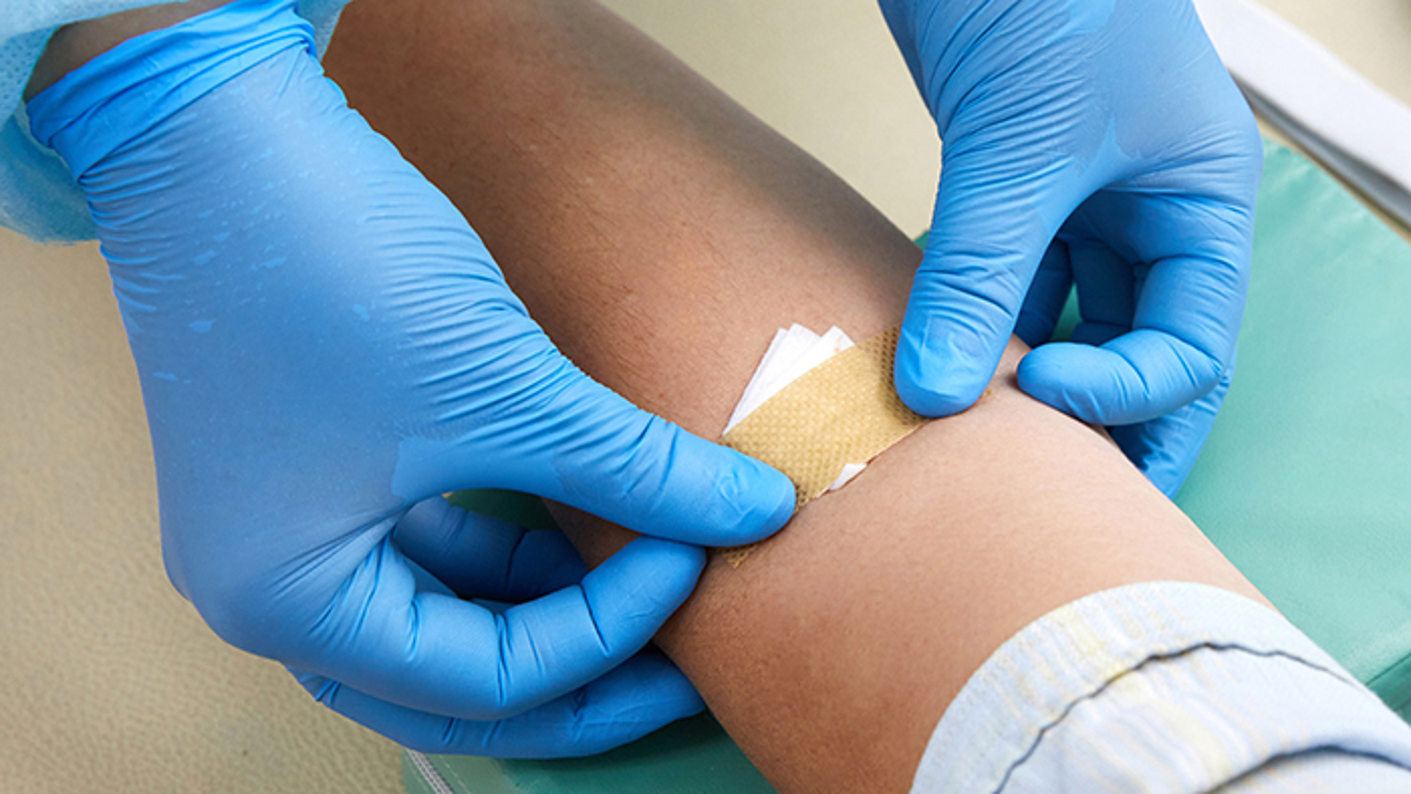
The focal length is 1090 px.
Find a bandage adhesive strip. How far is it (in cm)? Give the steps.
Location: (827, 422)
Endpoints: (720, 551), (900, 331)
Span in pixels = √((900 - 720)² + (551 - 331)²) = 284 px
Actual span ≈ 6.5 cm
Distance = focal length × actual span / span in pixels = 1090 × 6.5 / 284 = 24.9 cm
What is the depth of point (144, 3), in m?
0.214
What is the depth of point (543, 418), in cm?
24.3
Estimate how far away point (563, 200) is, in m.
0.280
